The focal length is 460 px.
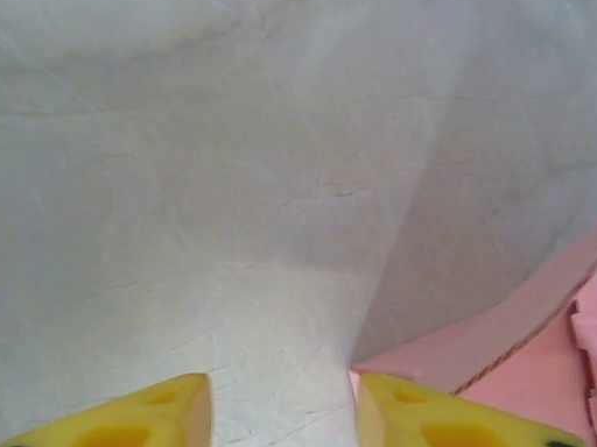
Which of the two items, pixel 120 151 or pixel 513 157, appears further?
pixel 513 157

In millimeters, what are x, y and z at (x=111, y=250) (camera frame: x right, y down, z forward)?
(-59, 9, 141)

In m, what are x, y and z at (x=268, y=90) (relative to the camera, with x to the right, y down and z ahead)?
(-0.011, -0.050, 0.173)

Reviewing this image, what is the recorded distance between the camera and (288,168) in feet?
0.571

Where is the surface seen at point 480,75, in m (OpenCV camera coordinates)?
(0.091, -0.074, 0.231)

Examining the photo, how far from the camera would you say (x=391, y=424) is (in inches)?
2.73

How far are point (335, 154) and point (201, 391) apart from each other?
0.122 metres

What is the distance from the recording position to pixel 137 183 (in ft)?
0.481

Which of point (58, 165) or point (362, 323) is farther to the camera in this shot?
point (362, 323)

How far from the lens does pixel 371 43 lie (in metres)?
0.199

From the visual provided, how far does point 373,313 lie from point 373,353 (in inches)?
0.62

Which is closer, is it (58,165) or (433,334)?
(58,165)

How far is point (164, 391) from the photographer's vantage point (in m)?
0.080

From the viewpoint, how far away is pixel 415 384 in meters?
0.085

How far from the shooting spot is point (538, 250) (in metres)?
0.241

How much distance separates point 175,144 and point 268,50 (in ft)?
0.176

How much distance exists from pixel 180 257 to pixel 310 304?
2.09 inches

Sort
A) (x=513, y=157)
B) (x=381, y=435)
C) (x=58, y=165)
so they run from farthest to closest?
(x=513, y=157)
(x=58, y=165)
(x=381, y=435)

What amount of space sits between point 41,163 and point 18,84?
2.4 centimetres

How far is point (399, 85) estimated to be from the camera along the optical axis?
0.671 ft

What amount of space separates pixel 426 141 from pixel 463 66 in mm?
48

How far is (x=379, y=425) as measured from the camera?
0.250ft

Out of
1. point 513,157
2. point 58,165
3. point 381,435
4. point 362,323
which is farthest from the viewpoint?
point 513,157
